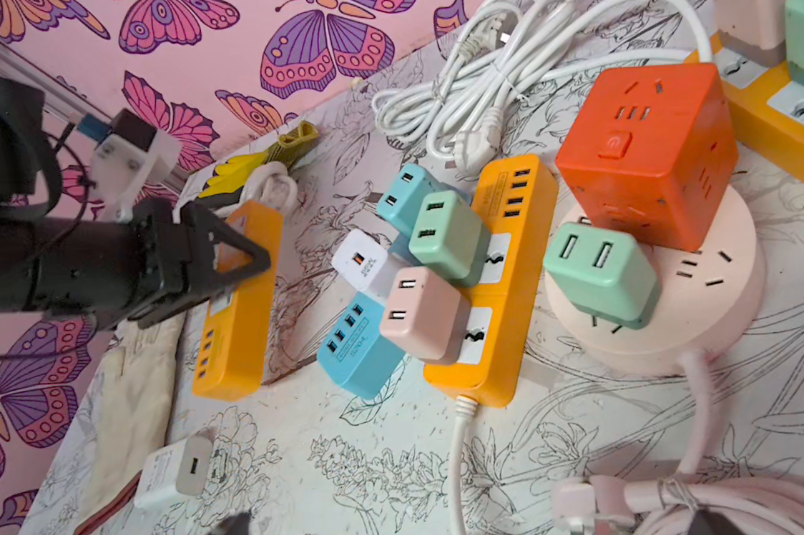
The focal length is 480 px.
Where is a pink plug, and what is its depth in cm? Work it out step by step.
Pixel: (426, 306)
Endpoints: (386, 304), (465, 324)
Apparent span = √((465 - 386)² + (324 - 304)²) = 81 px
Actual span ≈ 4.9 cm
Distance from the camera = focal length · actual span / apparent span = 480 · 4.9 / 81 = 29.0 cm
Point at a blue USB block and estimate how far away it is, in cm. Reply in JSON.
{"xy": [360, 359], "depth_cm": 33.6}
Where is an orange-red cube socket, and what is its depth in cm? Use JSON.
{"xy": [650, 151], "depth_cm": 20.8}
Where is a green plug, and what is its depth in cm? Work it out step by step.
Pixel: (598, 264)
Endpoints: (546, 253), (660, 291)
Apparent span = √((660 - 546)² + (291 - 253)²) = 120 px
Actual span ≈ 5.6 cm
Distance from the camera = focal length · actual span / apparent span = 480 · 5.6 / 120 = 22.4 cm
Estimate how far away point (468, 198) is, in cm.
39.1
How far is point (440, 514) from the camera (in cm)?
28.3
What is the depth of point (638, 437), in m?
0.243
